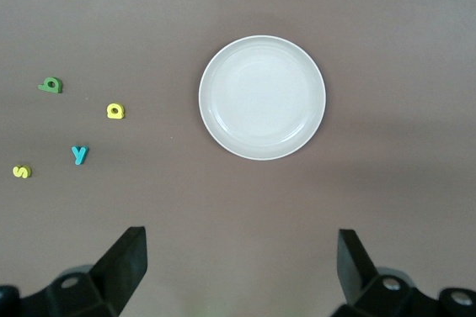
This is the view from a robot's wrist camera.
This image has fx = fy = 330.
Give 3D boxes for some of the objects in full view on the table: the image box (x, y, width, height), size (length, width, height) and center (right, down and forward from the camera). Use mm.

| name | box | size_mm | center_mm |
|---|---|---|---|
| white plate | [199, 35, 127, 125] | [193, 193, 18] | [38, -94, 514] |

